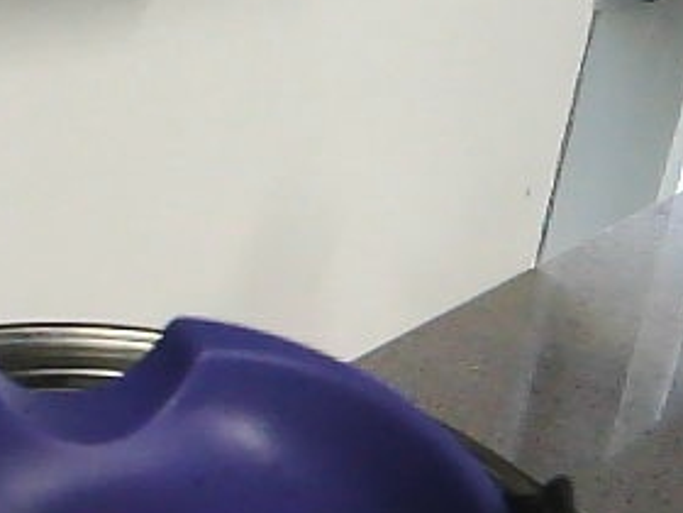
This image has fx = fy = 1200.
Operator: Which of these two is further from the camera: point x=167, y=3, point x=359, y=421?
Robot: My answer is point x=167, y=3.
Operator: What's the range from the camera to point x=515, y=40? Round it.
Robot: Approximately 29 inches.
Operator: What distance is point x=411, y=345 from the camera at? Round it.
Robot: Somewhere near 29 inches.
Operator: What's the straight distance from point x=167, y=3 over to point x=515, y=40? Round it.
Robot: Looks like 12 inches.
